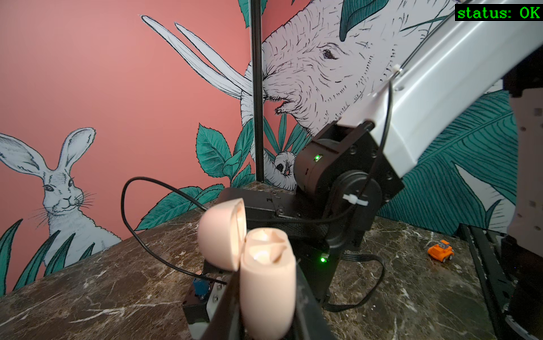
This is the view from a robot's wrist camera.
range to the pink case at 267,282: 62 mm
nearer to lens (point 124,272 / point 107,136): Point 124,272
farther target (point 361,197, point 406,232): Point 406,232
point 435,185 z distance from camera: 553 mm
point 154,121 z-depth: 572 mm
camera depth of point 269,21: 778 mm
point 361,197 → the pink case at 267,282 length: 98 mm
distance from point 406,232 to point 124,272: 684 mm
